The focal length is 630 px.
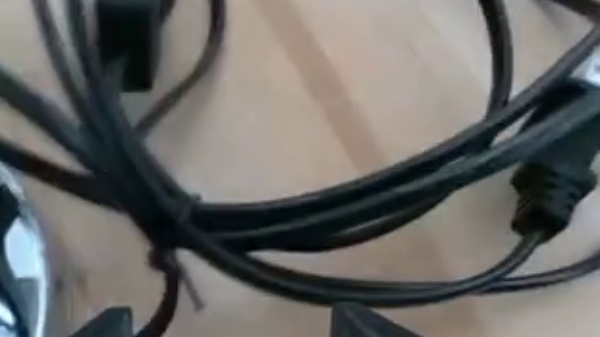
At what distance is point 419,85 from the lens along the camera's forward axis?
0.643ft

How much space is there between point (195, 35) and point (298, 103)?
0.04 m

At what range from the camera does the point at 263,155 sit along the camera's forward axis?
0.583 ft

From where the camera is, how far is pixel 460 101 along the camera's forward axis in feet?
0.64

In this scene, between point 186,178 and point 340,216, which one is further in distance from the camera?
point 186,178

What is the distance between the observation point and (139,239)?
0.526 ft

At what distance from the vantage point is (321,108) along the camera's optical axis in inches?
7.40

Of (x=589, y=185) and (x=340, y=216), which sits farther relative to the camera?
(x=589, y=185)

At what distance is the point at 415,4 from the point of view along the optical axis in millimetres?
211

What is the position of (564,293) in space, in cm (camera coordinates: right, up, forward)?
(6.4, -3.2, 16.9)

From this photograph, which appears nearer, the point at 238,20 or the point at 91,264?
the point at 91,264

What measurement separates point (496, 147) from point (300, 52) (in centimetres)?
7.2

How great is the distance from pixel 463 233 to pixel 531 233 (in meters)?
0.02

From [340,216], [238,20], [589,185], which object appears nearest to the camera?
[340,216]

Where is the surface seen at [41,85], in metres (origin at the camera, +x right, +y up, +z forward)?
(-0.075, 0.025, 0.178)

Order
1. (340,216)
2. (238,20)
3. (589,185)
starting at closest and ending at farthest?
(340,216) < (589,185) < (238,20)

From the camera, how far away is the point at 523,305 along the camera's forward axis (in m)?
0.17

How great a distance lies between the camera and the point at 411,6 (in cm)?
21.1

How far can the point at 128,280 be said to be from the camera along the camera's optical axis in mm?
154

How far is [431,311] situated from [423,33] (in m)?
0.09

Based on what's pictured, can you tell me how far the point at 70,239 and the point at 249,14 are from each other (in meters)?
0.09

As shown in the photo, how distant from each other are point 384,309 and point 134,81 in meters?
0.09

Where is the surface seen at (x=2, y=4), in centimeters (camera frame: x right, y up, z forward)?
(-9.3, 5.2, 19.2)
